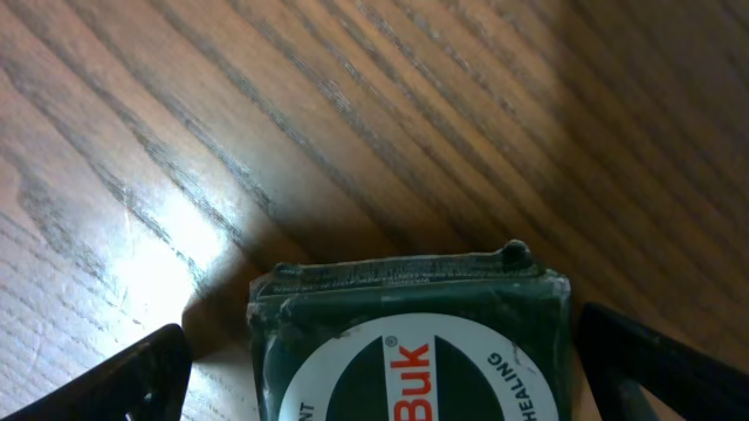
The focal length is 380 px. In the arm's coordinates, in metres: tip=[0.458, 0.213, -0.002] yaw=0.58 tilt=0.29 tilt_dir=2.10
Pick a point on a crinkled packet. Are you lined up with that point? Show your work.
Crinkled packet: at (423, 338)
Spot straight below the gripper: (370, 348)
Gap right in the image ≈ 0.010 m
Gap up in the image ≈ 0.012 m
Image right, in the arm's axes = (cos(yaw), sin(yaw)) = (cos(0.58), sin(0.58)) = (0.836, 0.548)
Image up, in the arm's axes = (-sin(yaw), cos(yaw)) = (-0.548, 0.836)
Move = gap right · image right + gap up · image up = 0.010 · (0.836, 0.548) + 0.012 · (-0.548, 0.836) = (0.002, 0.016) m
New position = tip + move = (0.458, 0.213) + (0.002, 0.016) = (0.460, 0.229) m
Length of the move = √(0.002² + 0.016²) = 0.016 m
Lined up (within 0.02 m)? 0.016 < 0.02, so yes
